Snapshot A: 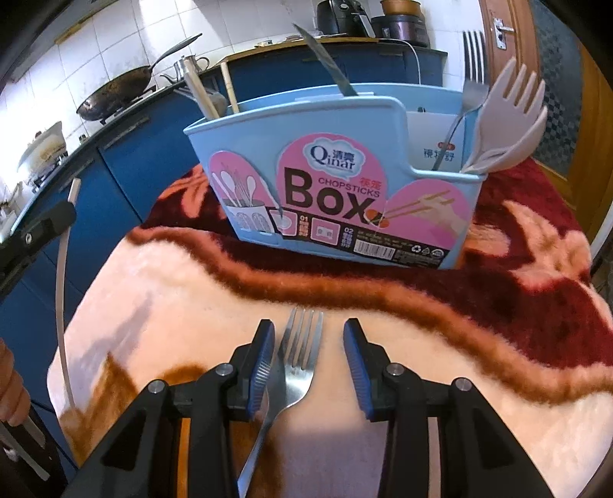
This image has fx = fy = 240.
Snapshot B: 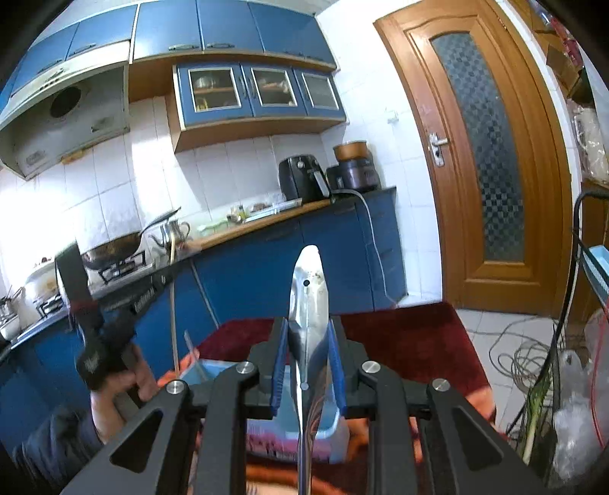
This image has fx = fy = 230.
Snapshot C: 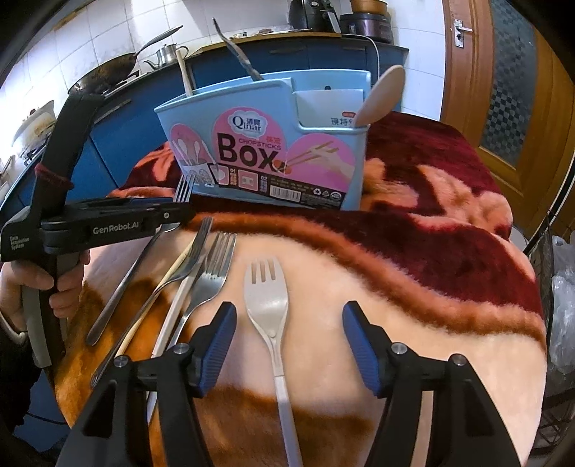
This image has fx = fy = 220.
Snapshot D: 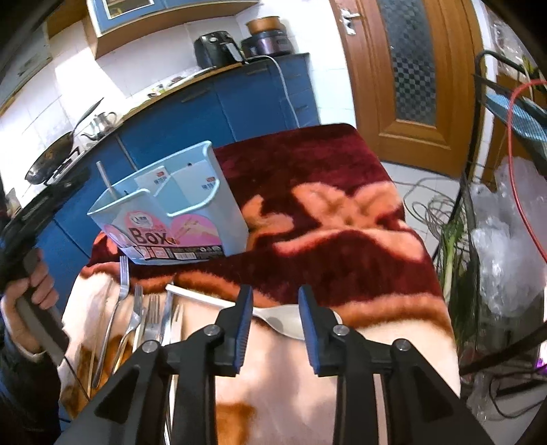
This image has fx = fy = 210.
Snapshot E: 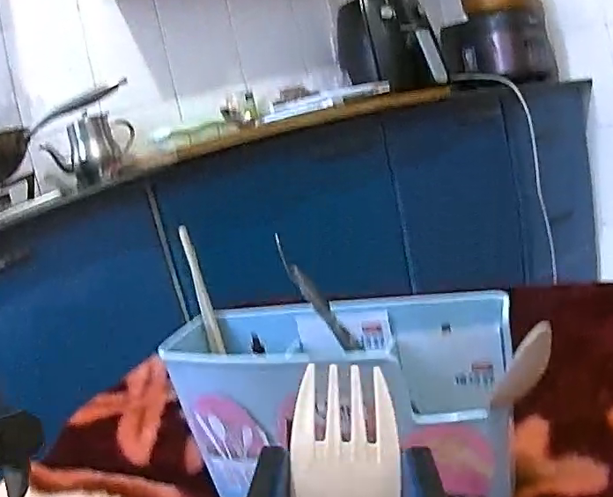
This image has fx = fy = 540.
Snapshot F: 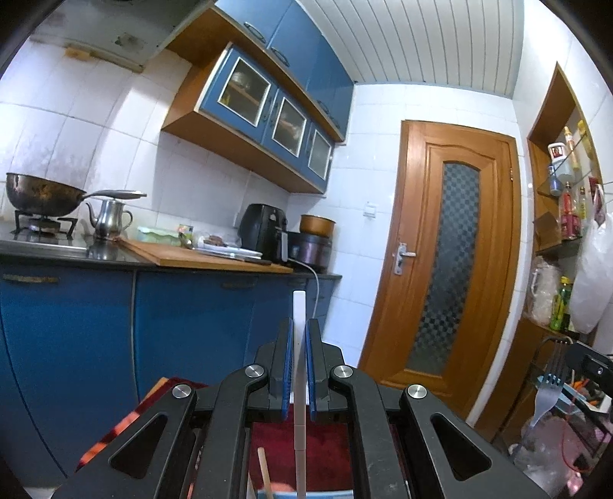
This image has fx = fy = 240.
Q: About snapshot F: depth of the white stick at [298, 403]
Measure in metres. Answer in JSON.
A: {"estimate_m": 0.106}
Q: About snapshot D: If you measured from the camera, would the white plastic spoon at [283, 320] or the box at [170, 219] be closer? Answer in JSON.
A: {"estimate": "white plastic spoon"}
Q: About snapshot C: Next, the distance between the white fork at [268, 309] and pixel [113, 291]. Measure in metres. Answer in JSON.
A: {"estimate_m": 0.152}
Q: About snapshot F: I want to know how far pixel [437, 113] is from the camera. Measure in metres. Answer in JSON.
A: {"estimate_m": 1.224}
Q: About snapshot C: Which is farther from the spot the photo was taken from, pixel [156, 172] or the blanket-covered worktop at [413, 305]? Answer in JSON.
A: {"estimate": "pixel [156, 172]"}
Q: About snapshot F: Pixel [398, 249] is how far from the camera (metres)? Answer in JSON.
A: {"estimate_m": 1.267}
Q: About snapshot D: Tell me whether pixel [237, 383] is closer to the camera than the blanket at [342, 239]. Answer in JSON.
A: {"estimate": true}
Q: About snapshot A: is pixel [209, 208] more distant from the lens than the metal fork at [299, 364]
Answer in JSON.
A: {"estimate": true}
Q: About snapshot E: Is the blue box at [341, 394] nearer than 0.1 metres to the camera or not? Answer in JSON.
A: {"estimate": false}
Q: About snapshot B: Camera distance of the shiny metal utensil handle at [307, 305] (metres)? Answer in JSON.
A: {"estimate_m": 0.126}
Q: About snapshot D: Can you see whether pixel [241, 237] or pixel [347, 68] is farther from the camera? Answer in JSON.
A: {"estimate": "pixel [347, 68]"}
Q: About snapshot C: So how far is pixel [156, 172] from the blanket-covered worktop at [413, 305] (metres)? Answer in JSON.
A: {"estimate_m": 0.369}
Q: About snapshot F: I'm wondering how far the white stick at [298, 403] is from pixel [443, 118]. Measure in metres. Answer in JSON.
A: {"estimate_m": 1.832}
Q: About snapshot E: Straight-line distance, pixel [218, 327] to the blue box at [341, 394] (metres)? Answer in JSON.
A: {"estimate_m": 0.209}
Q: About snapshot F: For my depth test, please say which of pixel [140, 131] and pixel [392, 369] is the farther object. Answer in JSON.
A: {"estimate": "pixel [392, 369]"}
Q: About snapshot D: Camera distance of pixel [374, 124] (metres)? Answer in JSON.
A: {"estimate_m": 1.058}
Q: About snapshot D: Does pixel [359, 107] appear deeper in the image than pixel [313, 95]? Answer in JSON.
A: {"estimate": false}
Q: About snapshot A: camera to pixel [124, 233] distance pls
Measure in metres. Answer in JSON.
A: {"estimate_m": 0.572}
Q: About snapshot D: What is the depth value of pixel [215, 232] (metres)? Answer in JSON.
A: {"estimate_m": 0.199}
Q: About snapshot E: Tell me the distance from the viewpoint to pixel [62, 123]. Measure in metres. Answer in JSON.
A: {"estimate_m": 1.164}
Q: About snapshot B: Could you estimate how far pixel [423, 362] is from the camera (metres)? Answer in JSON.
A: {"estimate_m": 0.295}
